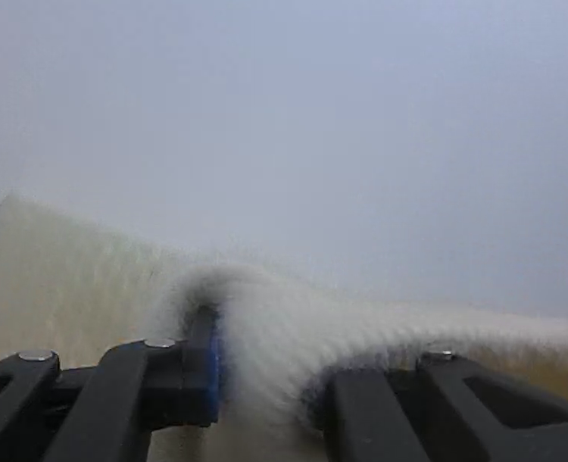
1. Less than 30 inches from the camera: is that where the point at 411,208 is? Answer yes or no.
no
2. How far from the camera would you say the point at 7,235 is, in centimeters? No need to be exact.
about 113 centimeters
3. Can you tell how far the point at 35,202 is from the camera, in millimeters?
about 1156 millimeters
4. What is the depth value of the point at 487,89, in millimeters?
about 1301 millimeters
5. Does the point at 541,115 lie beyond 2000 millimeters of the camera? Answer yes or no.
no
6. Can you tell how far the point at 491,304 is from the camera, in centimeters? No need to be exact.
about 130 centimeters
